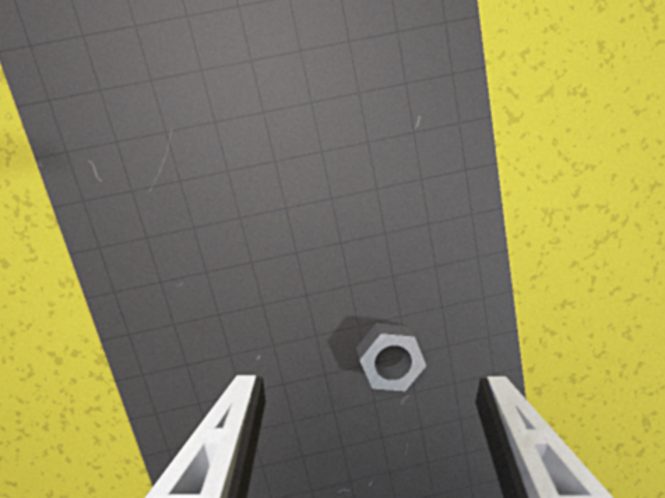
* **real distance the spot at (102,62) to the nut at (397,371):** 21.7 centimetres
* **the nut at (397,371) depth:** 26.0 centimetres
* **distance from the spot at (59,401) to the spot at (461,32):** 29.1 centimetres
* **the spot at (221,195) camera depth:** 24.5 centimetres
* **the spot at (102,62) depth value:** 22.9 centimetres
* **measured distance the spot at (520,60) to the spot at (221,195):** 17.0 centimetres
